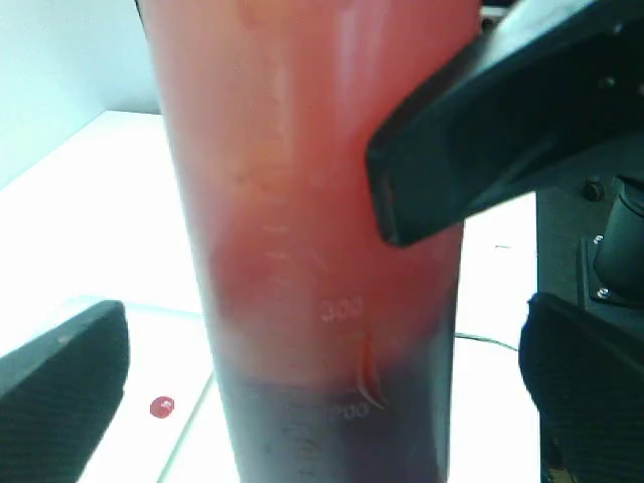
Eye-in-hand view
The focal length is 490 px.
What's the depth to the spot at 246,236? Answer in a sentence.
Looking through the camera, the spot at 246,236 is about 79mm away.
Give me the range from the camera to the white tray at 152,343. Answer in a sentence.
The white tray at 152,343 lies at roughly 451mm from the camera.
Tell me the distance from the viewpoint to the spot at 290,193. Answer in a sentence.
The estimated depth of the spot at 290,193 from the camera is 74mm.
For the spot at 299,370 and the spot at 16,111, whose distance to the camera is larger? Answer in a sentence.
Of the spot at 299,370 and the spot at 16,111, the camera is farther from the spot at 16,111.
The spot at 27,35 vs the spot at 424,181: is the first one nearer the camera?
no
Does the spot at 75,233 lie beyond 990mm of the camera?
no
